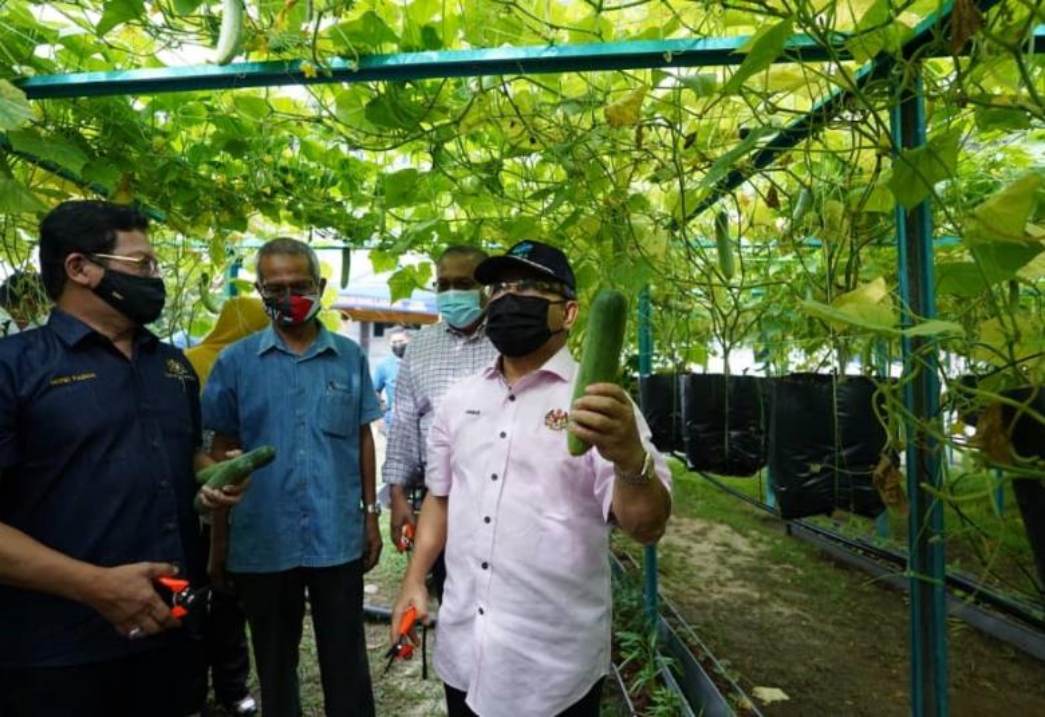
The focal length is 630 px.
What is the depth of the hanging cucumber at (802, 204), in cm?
223.0
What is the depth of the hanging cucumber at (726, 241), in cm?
246.5
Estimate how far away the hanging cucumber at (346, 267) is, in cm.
432.0
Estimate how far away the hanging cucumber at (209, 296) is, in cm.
402.9
